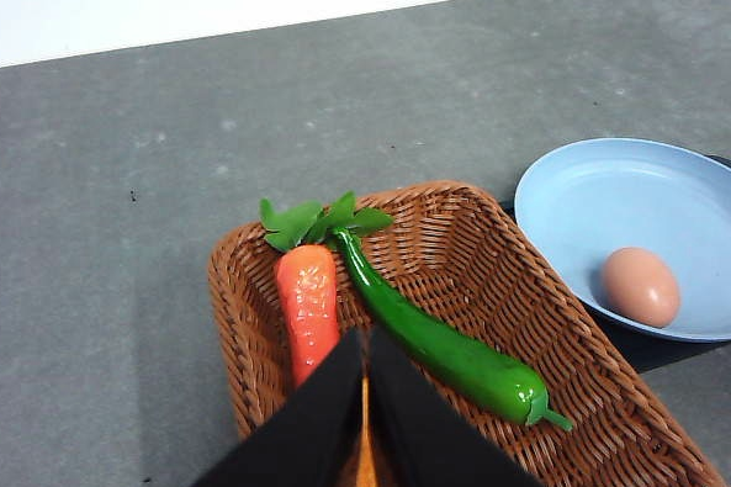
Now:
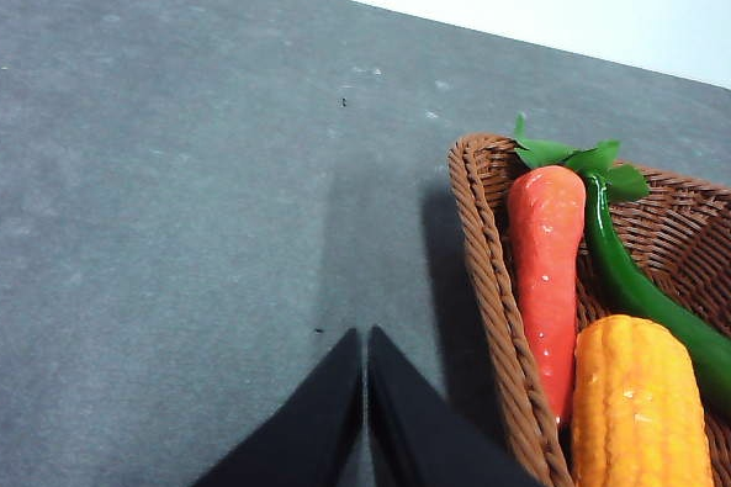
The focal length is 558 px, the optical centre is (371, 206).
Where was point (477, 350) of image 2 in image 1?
hidden
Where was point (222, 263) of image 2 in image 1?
[47, 452]
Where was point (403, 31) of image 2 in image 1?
[181, 67]
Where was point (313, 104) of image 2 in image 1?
[102, 214]
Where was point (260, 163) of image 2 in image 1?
[61, 317]
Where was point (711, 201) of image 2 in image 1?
[450, 198]
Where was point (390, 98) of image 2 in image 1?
[178, 167]
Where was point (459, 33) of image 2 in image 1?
[239, 42]
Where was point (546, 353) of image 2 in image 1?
hidden
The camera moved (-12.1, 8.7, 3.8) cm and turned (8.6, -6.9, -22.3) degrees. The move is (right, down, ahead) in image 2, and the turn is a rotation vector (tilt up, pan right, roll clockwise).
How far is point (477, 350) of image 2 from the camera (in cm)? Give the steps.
Same point in image 1: hidden, so can't triangulate
Depth by eye ≈ 28.4 cm
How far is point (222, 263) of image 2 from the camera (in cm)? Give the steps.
Same point in image 1: (47, 452)
Lens distortion: small
With the camera's turn undone = (47, 452) rotated by (-8.6, 6.9, 22.3) degrees = (32, 403)
Parallax in x = 32 - 222 = -190 px
Pixels from centre = 32 - 371 = -339 px
Depth = (focal length · move right - pixels from centre · move ahead) / parallax = (558 · (-12.1) - (-339) · 3.8) / (-190) = (-6751.8 - (-1288.2)) / (-190) = -5463.6 / (-190) = 28.8 cm
